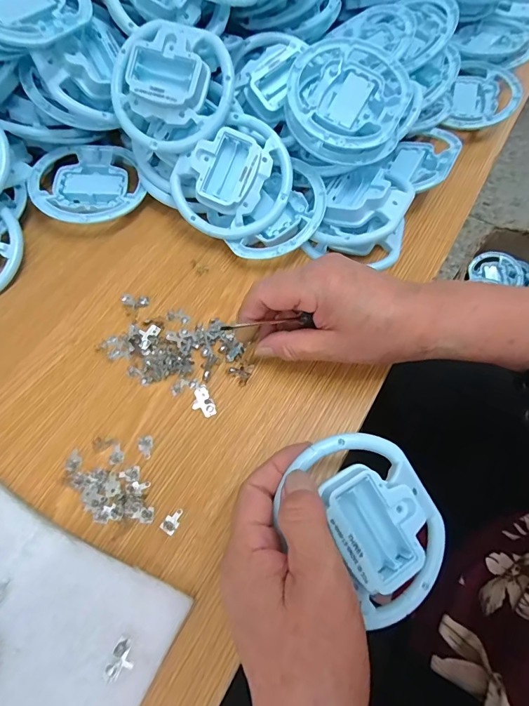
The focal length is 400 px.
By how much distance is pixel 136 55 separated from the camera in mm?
321

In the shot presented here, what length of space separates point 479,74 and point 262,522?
530mm

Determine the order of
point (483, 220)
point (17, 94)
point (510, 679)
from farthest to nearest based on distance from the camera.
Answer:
1. point (483, 220)
2. point (17, 94)
3. point (510, 679)

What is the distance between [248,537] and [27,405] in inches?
7.80

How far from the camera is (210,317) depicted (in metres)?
0.330

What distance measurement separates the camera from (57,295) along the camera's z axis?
1.115ft

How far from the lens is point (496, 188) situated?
4.681 ft

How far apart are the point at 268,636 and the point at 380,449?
4.74 inches

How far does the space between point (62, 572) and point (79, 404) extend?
110 mm

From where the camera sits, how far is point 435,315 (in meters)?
0.259

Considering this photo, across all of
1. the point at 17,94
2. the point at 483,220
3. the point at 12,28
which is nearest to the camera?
the point at 12,28

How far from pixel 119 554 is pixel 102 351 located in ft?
0.483

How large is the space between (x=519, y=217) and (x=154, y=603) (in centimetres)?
164.0

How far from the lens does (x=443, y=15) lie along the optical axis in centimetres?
39.1

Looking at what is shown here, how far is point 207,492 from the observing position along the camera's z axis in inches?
10.63

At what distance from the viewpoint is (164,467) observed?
277mm

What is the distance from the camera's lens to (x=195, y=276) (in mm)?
348

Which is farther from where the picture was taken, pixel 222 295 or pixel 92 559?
pixel 222 295

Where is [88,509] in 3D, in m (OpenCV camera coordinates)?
(-0.115, 0.102, 0.262)

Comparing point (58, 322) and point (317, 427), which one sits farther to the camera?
point (58, 322)

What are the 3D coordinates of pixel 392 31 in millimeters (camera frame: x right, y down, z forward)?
(127, -318, 398)

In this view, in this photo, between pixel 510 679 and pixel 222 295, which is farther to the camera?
pixel 222 295

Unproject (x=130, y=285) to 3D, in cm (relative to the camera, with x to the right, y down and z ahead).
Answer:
(-11.5, -5.8, 34.4)
